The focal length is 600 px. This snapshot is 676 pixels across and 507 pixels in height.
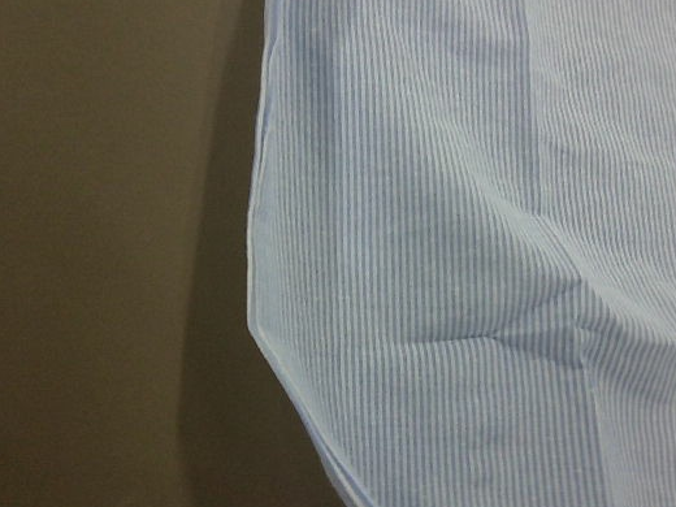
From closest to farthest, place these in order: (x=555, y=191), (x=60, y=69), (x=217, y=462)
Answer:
(x=217, y=462)
(x=60, y=69)
(x=555, y=191)

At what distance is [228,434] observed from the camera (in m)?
0.192

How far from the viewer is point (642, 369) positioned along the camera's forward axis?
0.714ft

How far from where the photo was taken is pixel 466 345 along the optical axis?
21.1cm

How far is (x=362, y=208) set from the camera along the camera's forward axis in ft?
0.712

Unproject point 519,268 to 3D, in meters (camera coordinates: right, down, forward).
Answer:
(0.064, 0.005, 0.212)

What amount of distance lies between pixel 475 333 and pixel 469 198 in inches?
1.90

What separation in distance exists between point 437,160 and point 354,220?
1.54 inches

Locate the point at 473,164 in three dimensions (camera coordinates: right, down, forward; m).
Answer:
(0.051, -0.034, 0.226)

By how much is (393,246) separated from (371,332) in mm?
32

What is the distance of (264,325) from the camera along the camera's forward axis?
0.203 m

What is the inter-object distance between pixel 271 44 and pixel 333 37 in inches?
0.96

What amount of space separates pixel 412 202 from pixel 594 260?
0.075 meters

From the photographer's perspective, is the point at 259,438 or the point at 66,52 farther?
the point at 66,52

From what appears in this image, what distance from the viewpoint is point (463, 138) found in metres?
0.232

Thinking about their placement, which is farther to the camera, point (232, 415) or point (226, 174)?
point (226, 174)

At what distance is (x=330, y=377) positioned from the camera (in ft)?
0.664

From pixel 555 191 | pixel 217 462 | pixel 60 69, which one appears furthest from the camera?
pixel 555 191

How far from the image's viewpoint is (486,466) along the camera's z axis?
20.2cm

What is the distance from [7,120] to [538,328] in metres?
0.196

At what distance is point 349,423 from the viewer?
0.199 m

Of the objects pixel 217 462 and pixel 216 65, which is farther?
pixel 216 65

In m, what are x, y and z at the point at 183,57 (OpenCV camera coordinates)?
(-0.057, -0.072, 0.223)
